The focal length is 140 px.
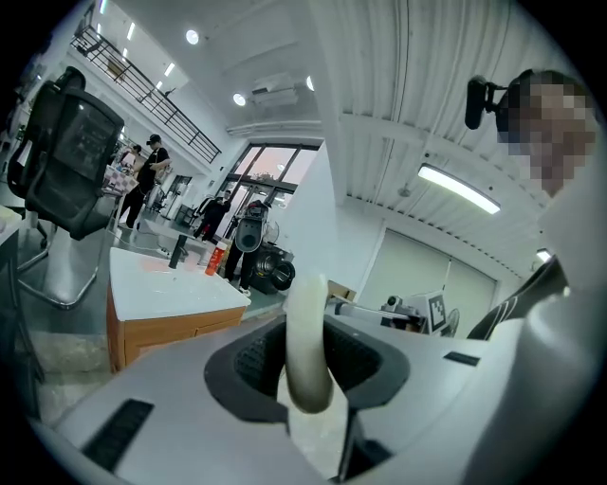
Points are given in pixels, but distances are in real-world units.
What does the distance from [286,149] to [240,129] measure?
2.63 m

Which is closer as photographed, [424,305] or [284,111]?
[424,305]

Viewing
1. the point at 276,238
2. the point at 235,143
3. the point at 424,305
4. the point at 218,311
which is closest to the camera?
the point at 424,305

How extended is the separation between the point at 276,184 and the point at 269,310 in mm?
3582

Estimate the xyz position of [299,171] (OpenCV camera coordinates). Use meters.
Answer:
(-0.113, -2.253, 4.173)

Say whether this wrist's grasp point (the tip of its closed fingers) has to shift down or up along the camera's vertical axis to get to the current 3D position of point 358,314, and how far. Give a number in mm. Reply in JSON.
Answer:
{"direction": "down", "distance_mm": 42}

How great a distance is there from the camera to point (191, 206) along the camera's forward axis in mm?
4790

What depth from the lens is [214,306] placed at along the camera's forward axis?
0.52m

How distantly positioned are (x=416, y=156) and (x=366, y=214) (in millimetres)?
1690

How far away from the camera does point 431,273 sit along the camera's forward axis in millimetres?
2424

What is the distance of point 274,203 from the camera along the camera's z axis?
4161mm

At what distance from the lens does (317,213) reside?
3.36 m

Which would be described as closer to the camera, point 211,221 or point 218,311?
point 218,311

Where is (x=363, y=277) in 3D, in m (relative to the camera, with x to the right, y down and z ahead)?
(1.228, 0.667, 2.729)

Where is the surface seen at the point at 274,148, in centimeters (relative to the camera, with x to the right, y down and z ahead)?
(-108.4, -369.1, 484.3)

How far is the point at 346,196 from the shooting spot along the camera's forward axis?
3204 millimetres

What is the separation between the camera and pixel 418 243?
8.610 feet

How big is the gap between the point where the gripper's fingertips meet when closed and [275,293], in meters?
2.77

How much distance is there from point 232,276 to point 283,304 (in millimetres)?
1008

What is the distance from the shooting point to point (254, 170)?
4790 mm

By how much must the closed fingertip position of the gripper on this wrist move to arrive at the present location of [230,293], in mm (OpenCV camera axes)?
(-402, 216, 606)

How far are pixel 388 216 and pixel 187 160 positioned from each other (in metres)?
7.14

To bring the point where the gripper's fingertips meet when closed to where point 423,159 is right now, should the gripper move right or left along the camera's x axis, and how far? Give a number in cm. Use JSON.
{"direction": "right", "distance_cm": 153.2}

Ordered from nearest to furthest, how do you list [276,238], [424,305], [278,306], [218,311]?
[424,305], [218,311], [278,306], [276,238]

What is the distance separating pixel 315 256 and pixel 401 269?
6.121ft

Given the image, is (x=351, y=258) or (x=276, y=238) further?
(x=276, y=238)

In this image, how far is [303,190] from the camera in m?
3.63
